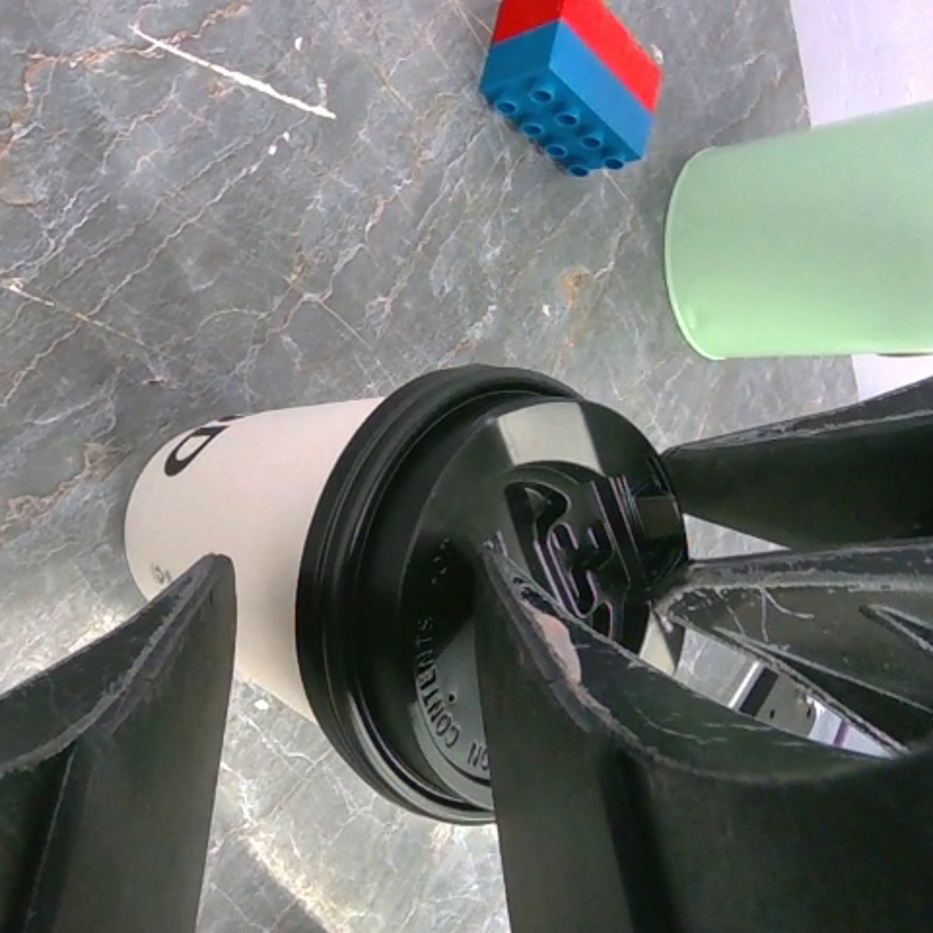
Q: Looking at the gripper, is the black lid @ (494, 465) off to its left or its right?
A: right
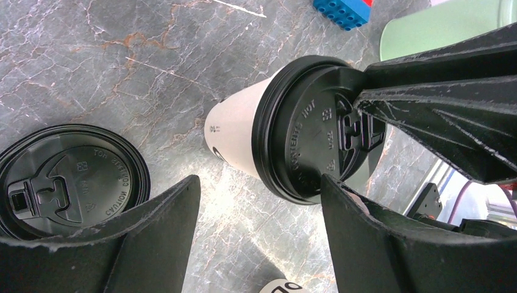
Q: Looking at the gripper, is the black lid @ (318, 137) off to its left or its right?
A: right
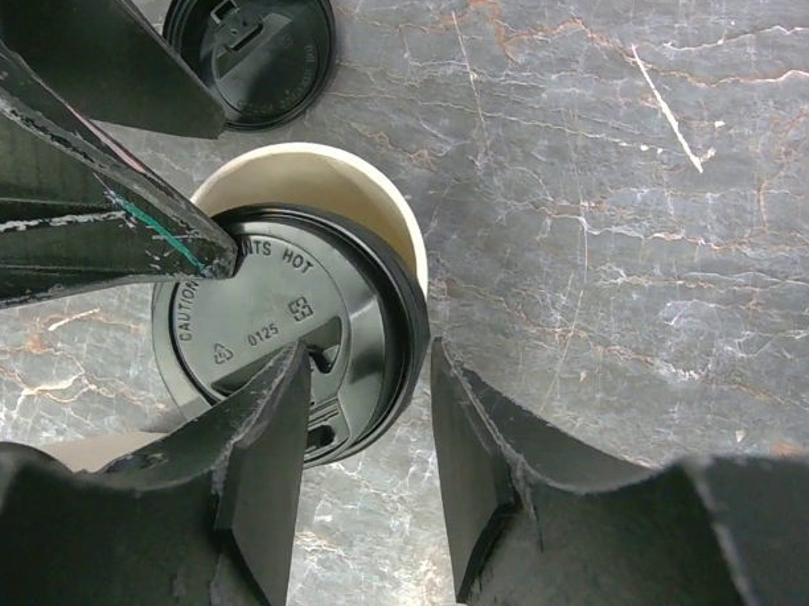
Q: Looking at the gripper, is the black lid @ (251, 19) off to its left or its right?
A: left
